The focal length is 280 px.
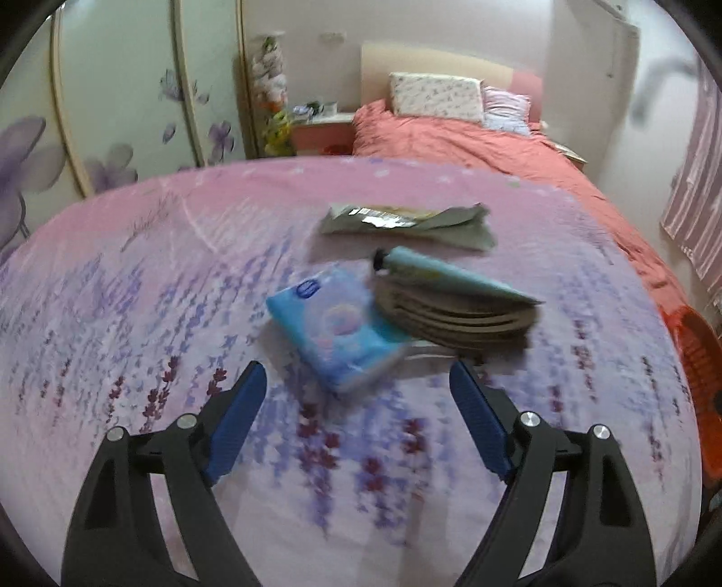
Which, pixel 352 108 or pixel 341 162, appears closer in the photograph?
pixel 341 162

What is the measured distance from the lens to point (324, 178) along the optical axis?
1.058 ft

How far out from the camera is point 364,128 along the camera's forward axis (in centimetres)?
135.9

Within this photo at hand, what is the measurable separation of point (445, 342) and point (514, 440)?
3.60 inches

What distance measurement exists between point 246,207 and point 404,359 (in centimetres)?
23.5

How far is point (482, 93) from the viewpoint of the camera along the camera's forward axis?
1.525m

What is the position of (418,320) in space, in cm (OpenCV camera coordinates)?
(3.4, 1.5, 15.6)

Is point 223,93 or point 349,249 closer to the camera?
point 349,249

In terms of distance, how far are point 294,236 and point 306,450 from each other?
0.585 feet

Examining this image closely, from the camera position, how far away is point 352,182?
313 millimetres

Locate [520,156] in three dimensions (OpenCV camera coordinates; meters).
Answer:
(0.914, -0.785, 1.246)

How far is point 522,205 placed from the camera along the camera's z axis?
0.297m

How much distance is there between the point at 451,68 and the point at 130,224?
220.5cm

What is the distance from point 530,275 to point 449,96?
6.383ft

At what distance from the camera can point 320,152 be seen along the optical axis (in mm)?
1728

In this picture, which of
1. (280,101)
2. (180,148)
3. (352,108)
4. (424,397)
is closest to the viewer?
(424,397)

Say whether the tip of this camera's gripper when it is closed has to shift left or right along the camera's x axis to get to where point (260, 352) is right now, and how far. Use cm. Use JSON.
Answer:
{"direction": "left", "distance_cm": 6.1}

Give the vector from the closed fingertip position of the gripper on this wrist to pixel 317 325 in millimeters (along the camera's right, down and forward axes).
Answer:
(-22, -18, 18)

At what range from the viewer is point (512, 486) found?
0.048 m

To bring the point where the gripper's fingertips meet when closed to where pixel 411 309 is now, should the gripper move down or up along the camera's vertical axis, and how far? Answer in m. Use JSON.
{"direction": "up", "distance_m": 0.026}

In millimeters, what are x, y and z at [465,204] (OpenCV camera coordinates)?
(119, -101, 284)

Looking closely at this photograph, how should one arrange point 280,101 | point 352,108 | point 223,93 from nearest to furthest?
point 223,93, point 280,101, point 352,108

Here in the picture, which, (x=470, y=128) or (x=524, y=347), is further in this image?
(x=470, y=128)

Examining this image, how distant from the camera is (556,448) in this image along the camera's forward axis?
0.056 m

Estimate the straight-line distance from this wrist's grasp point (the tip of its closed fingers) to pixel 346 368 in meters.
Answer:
0.007

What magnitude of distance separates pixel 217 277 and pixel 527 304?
230mm

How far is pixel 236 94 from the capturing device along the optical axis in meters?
1.498
